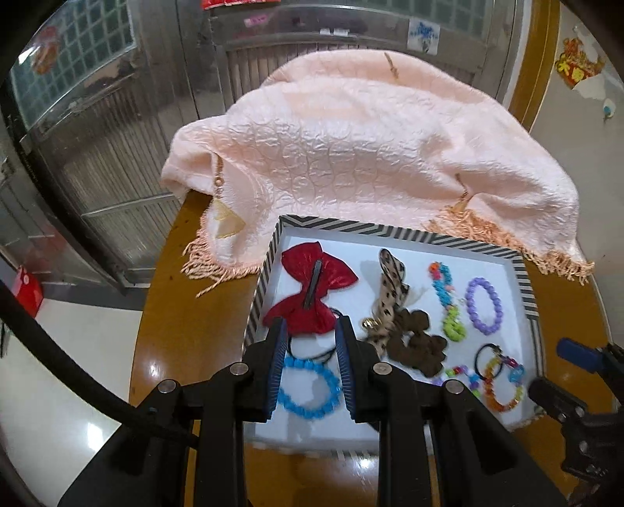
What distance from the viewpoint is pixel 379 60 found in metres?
0.321

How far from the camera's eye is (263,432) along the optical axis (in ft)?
0.568

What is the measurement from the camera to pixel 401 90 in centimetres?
30.5

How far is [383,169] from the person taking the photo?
0.271 metres

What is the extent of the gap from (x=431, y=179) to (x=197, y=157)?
11.49 inches

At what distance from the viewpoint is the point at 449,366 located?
0.669ft

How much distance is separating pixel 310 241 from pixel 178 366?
0.678 feet

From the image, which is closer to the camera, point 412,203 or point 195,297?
point 195,297

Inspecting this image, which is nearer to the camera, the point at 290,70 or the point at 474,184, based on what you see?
the point at 474,184

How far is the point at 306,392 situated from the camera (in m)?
0.195

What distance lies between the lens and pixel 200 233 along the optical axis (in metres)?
0.295

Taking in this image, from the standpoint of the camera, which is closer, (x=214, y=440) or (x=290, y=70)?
(x=214, y=440)

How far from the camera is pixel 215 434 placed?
49mm

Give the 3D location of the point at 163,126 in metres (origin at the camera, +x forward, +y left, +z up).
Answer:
(0.473, 0.398, 0.362)

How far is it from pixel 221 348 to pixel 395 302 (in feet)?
0.587

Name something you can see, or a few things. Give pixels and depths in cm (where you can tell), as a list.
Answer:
- leopard bow (390, 296): 21.7 cm
- purple bracelet (484, 306)
- blue bead bracelet (308, 386)
- round glossy wooden table (187, 324): 23.3 cm
- peach fringed cloth (351, 144): 24.4 cm
- red bow clip (312, 291): 22.9 cm

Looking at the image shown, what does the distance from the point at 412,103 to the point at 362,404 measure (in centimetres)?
41.8

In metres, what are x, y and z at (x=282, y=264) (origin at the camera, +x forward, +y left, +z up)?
(0.263, 0.032, -0.003)
